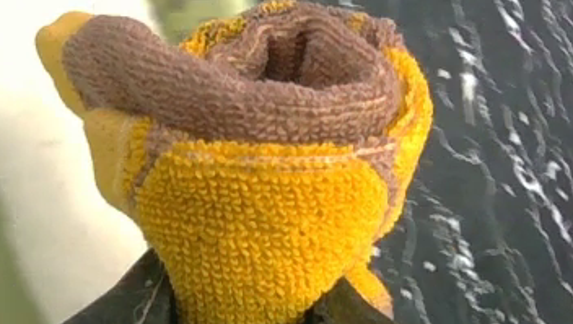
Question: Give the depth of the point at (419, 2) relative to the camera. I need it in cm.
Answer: 45.9 centimeters

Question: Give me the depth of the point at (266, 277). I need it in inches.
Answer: 4.2 inches

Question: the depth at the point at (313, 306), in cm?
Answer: 10.5 centimeters

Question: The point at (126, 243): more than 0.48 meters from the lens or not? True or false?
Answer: False

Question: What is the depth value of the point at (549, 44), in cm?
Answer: 55.6 centimeters

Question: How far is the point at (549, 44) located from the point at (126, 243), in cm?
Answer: 43.3 centimeters

